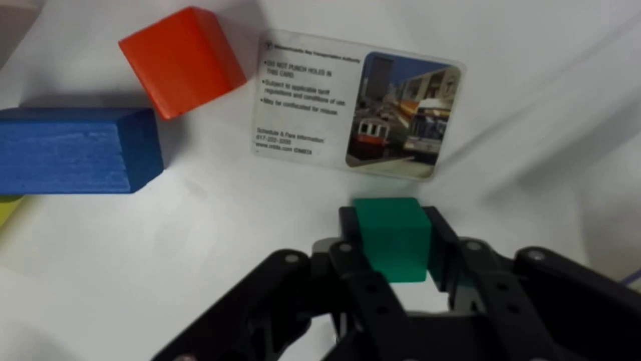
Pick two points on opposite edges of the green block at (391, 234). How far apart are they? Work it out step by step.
Real size ≈ 3.7 cm
Endpoints: (391, 198), (393, 282)
Size in pixels = sqrt((393 - 391)^2 + (282 - 198)^2) = 84 px
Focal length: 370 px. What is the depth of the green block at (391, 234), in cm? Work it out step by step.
Distance from the camera = focal length * real size / size in pixels = 370 * 3.7 / 84 = 16.3 cm
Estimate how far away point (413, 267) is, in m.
0.153
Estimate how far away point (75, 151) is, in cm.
13.5
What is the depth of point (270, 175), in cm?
17.0
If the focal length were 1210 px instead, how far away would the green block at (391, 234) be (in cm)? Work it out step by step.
Distance from the camera = focal length * real size / size in pixels = 1210 * 3.7 / 84 = 53.3 cm
